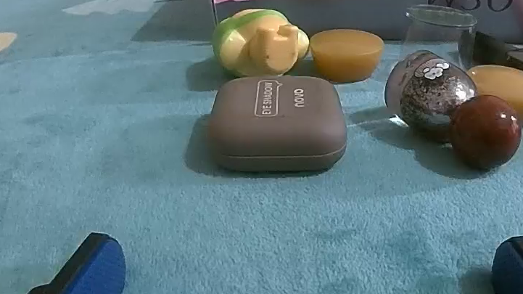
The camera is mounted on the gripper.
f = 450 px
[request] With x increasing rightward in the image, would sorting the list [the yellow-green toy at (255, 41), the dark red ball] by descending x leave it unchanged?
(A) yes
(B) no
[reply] (B)
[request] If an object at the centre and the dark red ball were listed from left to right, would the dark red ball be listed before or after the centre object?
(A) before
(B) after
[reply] (B)
